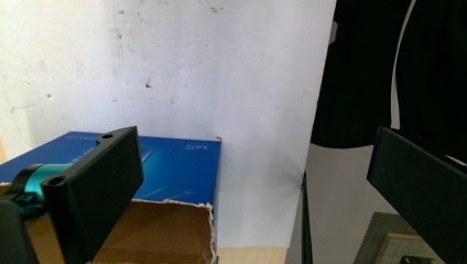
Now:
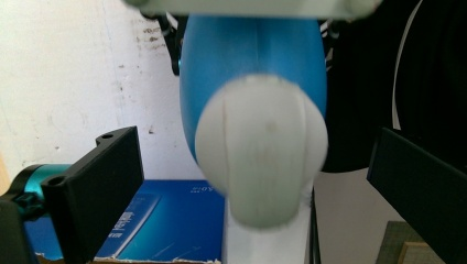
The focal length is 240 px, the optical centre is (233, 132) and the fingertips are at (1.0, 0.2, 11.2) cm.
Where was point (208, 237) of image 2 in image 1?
[201, 185]
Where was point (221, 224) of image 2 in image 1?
[214, 177]
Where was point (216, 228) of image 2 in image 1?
[209, 178]
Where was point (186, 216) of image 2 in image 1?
[179, 166]
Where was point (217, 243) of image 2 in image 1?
[209, 190]
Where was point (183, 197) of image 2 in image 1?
[177, 152]
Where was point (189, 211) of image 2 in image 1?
[183, 163]
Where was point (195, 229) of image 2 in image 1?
[188, 177]
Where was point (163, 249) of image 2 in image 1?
[154, 191]
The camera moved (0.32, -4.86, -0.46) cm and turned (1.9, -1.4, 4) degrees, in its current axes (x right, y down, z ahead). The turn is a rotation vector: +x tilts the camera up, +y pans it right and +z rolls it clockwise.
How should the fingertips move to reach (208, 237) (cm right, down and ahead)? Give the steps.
Match in image 1: (201, 185)
Lens distortion: small
With the camera's turn undone = (201, 185) rotated by (-1.9, 1.4, -4) degrees = (211, 195)
Disparity in y = 195 - 237 = -42 px
Pixels from centre = 195 - 132 = 63 px
Depth = (focal length · move down - pixels from centre · move ahead) / disparity = (240 · (-4.86) - 63 · (-0.46)) / (-42) = (-1166.4 - (-28.98)) / (-42) = -1137.42 / (-42) = 27.1 cm
Right of the camera = (x - centre x) · depth / focal length = (208 - 233) · 27.1 / 240 = -2.8 cm
Down from the camera = (y - centre y) · depth / focal length = (237 - 132) · 27.1 / 240 = 11.9 cm
Offset = (right, down, depth) - fingertips = (-2.8, 11.9, 27.1) - (1.0, 0.2, 11.2) = (-3.8, 11.7, 15.9) cm
Between the fingers? no
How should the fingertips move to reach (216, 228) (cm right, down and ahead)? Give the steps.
Match in image 1: (209, 178)
Lens distortion: small
With the camera's turn undone = (209, 178) rotated by (-1.9, 1.4, -4) degrees = (218, 188)
Disparity in y = 188 - 228 = -40 px
Pixels from centre = 188 - 132 = 56 px
Depth = (focal length · move down - pixels from centre · move ahead) / disparity = (240 · (-4.86) - 56 · (-0.46)) / (-40) = (-1166.4 - (-25.76)) / (-40) = -1140.64 / (-40) = 28.5 cm
Right of the camera = (x - centre x) · depth / focal length = (216 - 233) · 28.5 / 240 = -2.0 cm
Down from the camera = (y - centre y) · depth / focal length = (228 - 132) · 28.5 / 240 = 11.4 cm
Offset = (right, down, depth) - fingertips = (-2.0, 11.4, 28.5) - (1.0, 0.2, 11.2) = (-3.0, 11.2, 17.3) cm
Between the fingers? no
